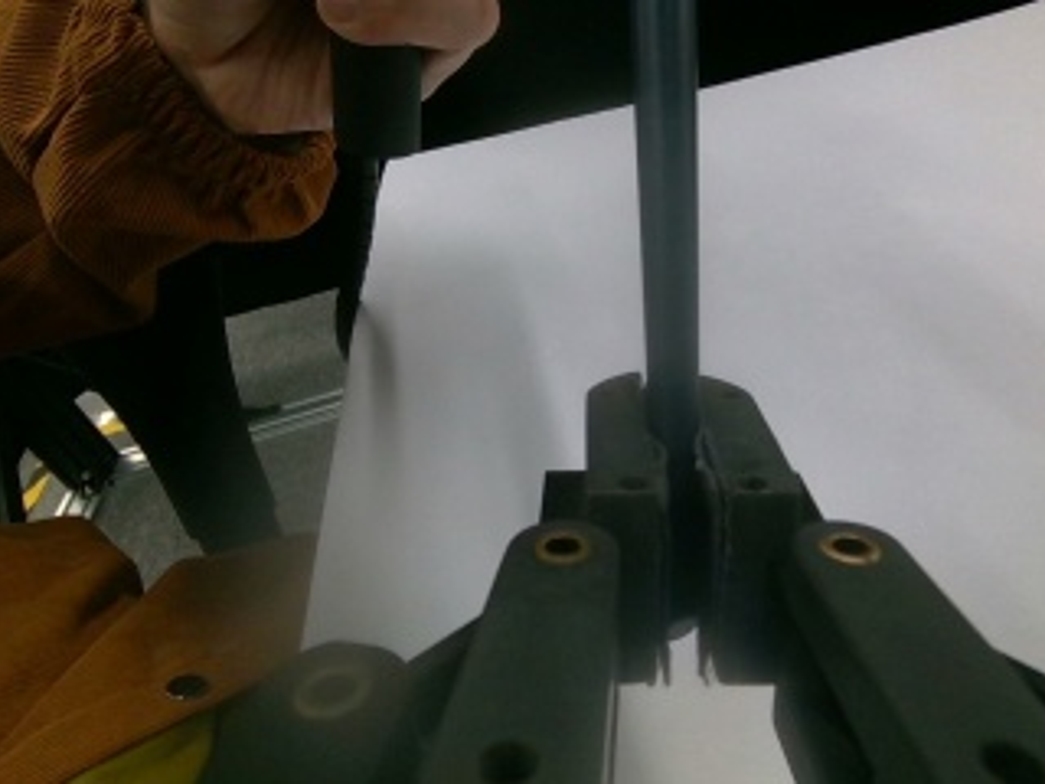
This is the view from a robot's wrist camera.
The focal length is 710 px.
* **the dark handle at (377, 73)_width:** 2.2 cm
